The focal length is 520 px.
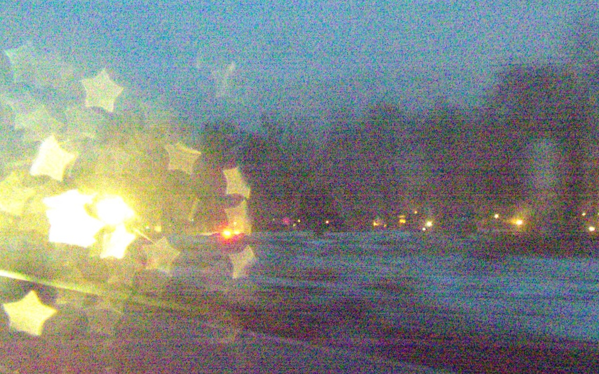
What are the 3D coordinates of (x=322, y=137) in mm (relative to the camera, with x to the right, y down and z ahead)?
(3337, -7132, 77961)

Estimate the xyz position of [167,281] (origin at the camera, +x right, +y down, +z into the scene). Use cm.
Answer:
(-246, 171, 943)

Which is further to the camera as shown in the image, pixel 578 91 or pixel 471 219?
pixel 471 219

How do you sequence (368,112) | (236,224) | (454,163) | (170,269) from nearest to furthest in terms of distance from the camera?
1. (170,269)
2. (454,163)
3. (236,224)
4. (368,112)

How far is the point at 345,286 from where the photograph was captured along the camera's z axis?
8565 mm

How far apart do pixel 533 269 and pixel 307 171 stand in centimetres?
6823

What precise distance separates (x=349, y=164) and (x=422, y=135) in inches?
377

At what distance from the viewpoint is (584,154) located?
91.7 feet

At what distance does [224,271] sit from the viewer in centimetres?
1078

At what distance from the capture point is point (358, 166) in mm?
66248

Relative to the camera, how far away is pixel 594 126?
1032 inches

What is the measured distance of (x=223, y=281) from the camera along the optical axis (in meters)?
8.93

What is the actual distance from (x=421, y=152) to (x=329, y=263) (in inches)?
2175

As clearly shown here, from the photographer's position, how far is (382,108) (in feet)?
231

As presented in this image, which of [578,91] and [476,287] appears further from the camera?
[578,91]

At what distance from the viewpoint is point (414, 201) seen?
35773mm

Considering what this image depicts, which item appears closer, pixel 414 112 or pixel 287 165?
pixel 414 112

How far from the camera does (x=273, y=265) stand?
38.7 feet

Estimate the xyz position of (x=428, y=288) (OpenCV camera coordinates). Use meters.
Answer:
(2.06, 1.57, 8.37)

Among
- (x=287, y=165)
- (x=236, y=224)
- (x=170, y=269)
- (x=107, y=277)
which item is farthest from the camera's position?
(x=287, y=165)

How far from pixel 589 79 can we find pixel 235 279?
79.3ft

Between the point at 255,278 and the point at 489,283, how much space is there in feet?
13.1

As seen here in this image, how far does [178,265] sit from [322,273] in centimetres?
369
